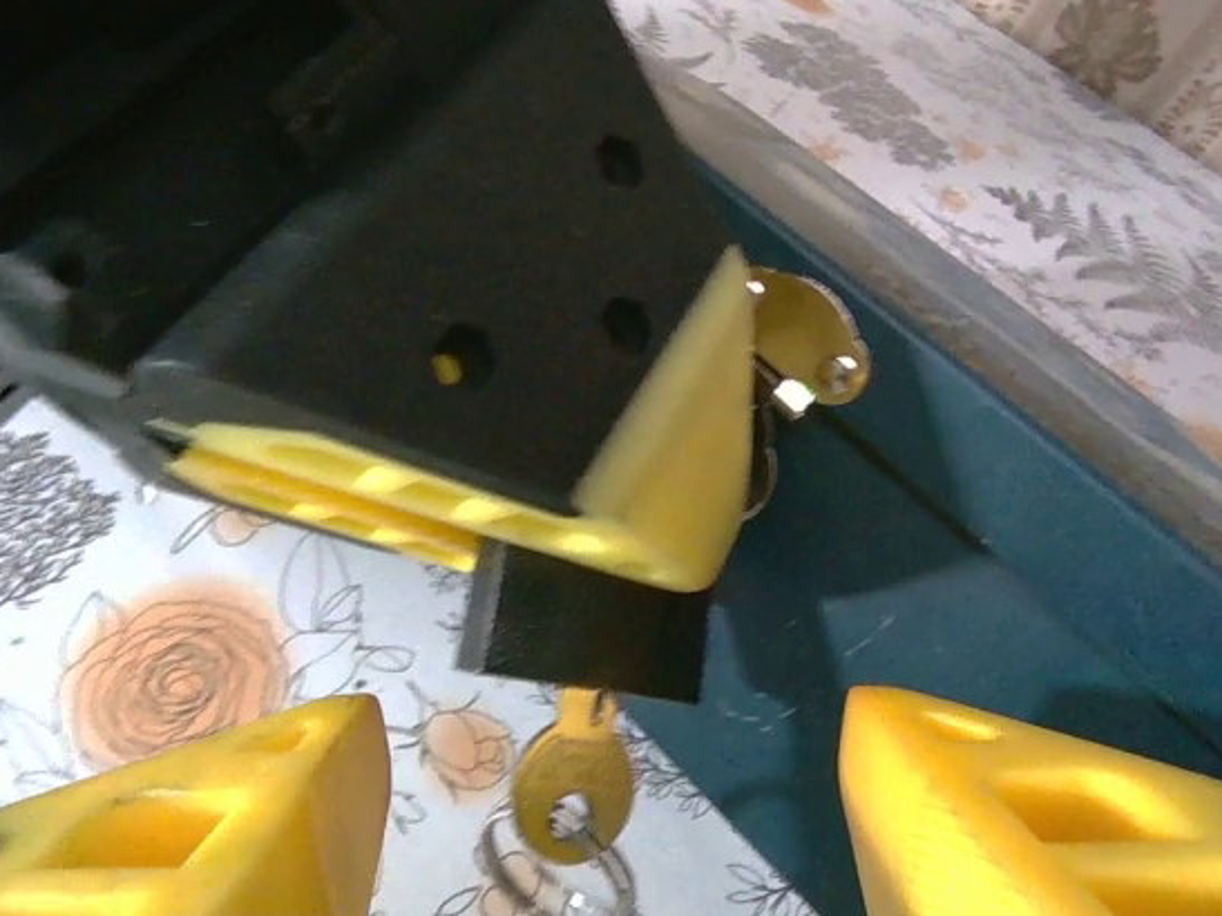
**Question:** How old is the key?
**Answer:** I can't tell the key's age from this photo.

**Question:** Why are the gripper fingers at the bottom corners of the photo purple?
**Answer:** They're actually yellow, not purple.

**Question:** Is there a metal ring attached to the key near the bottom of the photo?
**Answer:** Yes, a metal ring passes through the hole in the key's head.

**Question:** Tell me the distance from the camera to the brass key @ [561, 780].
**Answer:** 106 mm

